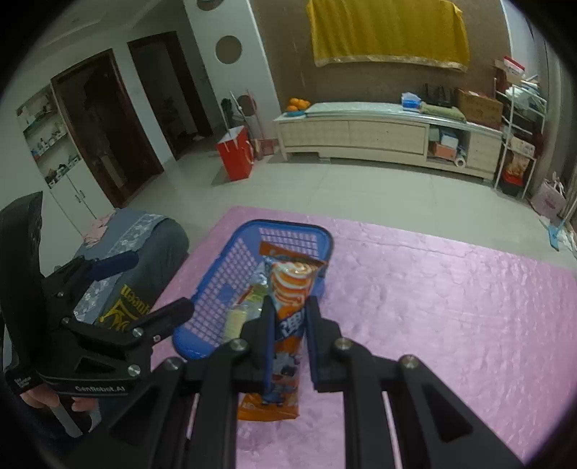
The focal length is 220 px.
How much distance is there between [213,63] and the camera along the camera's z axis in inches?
59.79

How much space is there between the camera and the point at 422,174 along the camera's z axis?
129.5 centimetres

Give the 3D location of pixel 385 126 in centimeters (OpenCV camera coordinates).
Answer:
(64.5, -79.2, 122.5)

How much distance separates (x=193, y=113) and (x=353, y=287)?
3788 mm

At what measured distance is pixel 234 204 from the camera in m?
1.523

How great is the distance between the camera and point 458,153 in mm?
1106

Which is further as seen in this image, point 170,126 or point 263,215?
point 170,126

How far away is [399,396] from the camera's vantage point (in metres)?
0.057

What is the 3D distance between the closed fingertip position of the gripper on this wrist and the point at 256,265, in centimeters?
32.4

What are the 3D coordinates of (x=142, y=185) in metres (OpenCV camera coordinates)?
(-2.051, -0.840, 2.524)

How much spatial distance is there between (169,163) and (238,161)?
5.648 ft

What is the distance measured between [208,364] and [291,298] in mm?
55

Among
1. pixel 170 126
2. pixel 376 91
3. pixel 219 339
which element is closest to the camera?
pixel 219 339

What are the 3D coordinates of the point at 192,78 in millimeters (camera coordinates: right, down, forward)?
(-1495, -2568, 2425)

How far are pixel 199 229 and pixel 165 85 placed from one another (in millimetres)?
3325

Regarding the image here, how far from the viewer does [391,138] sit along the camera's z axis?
126.8 cm

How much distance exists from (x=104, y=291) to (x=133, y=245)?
0.722 feet

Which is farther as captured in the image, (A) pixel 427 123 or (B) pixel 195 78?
(B) pixel 195 78

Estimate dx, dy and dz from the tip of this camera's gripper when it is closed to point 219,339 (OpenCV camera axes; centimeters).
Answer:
(-12.7, 13.4, 23.1)

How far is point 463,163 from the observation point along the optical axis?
3.634 feet

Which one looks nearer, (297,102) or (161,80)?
(297,102)

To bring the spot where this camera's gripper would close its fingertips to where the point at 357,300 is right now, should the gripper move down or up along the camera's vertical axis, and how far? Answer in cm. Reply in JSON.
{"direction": "down", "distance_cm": 6.6}

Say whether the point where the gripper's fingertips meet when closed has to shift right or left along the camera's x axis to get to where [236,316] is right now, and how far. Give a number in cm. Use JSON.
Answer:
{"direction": "left", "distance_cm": 9.1}

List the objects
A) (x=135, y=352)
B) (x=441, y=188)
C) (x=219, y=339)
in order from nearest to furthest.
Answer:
(x=135, y=352)
(x=219, y=339)
(x=441, y=188)

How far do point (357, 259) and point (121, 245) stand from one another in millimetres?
884

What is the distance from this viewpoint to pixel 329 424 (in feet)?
0.820

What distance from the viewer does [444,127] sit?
1065 millimetres
